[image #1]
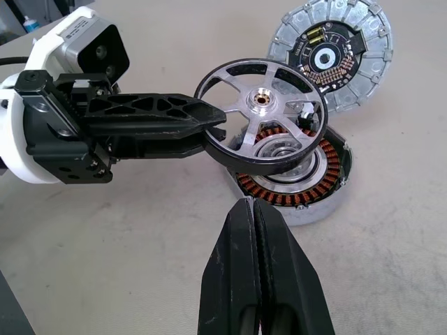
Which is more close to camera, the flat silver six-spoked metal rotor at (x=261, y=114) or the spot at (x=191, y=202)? Closer: the flat silver six-spoked metal rotor at (x=261, y=114)
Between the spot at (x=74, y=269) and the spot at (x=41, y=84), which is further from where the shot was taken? I'd go with the spot at (x=74, y=269).
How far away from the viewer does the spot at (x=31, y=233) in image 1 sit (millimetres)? That's 226 mm.
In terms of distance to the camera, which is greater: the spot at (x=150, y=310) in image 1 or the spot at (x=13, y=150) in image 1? the spot at (x=150, y=310) in image 1
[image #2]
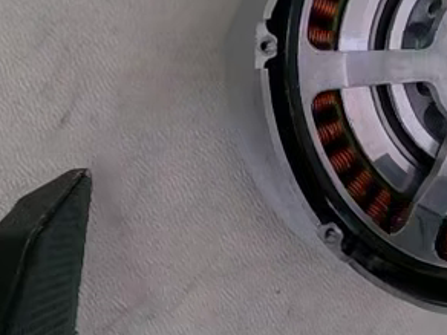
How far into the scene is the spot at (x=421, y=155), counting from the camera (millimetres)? Depth: 112 mm.
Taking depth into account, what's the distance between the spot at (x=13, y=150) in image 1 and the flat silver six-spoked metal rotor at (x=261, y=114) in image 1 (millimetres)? roughly 141 mm
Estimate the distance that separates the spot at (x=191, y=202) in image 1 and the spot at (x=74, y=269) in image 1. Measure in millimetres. Looks like 99 mm.
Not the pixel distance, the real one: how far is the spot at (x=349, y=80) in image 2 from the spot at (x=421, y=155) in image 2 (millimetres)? Around 21 mm, point to point.
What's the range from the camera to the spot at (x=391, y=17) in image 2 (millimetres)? About 108 mm from the camera.
